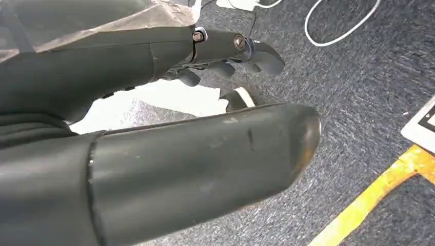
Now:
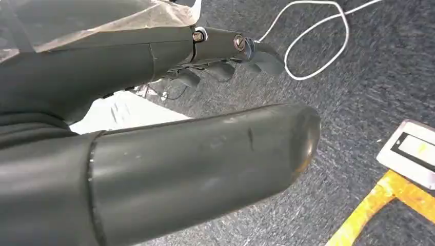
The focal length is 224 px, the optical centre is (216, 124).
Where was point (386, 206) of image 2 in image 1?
[406, 181]
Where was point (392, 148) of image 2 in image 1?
[420, 122]
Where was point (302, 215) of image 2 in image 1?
[315, 187]
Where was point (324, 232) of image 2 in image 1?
[337, 205]
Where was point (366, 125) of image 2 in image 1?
[392, 96]
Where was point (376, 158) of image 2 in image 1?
[401, 131]
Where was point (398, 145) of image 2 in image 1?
[428, 119]
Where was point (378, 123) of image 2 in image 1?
[406, 95]
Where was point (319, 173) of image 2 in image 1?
[336, 146]
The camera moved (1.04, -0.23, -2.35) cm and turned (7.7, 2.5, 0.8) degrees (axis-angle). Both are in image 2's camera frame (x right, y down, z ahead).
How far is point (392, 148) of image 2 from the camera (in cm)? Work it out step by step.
Same point in image 1: (420, 122)
Lens distortion: small
With the camera's turn undone = (420, 122) rotated by (-7.7, -2.5, -0.8) degrees = (404, 149)
Parallax in x = 404 - 392 = 12 px
Pixels from centre = 404 - 216 = 188 px
Depth = (focal length * move right - pixels from centre * move ahead) / parallax = (224 * 1.04 - 188 * (-2.35)) / 12 = (232.96 - (-441.8)) / 12 = 674.76 / 12 = 56.2 cm
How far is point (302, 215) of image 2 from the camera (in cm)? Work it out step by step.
Same point in image 1: (315, 187)
Lens distortion: small
With the camera's turn undone = (315, 187) rotated by (-7.7, -2.5, -0.8) degrees = (309, 218)
Parallax in x = 309 - 302 = 7 px, too small to triangulate
Estimated depth ~ 64.7 cm
